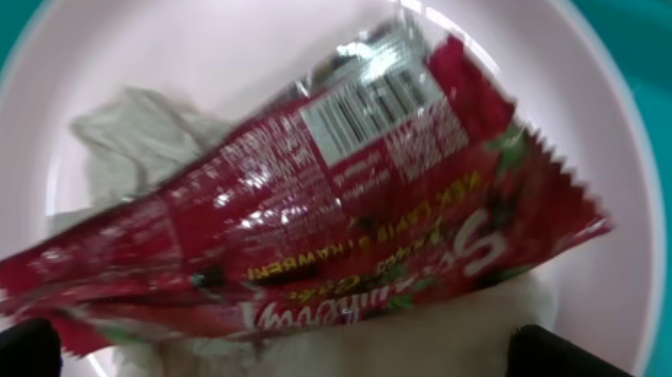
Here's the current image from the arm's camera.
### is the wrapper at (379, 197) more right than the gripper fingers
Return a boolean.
True

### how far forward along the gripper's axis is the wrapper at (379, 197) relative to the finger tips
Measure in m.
Roughly 0.026 metres.

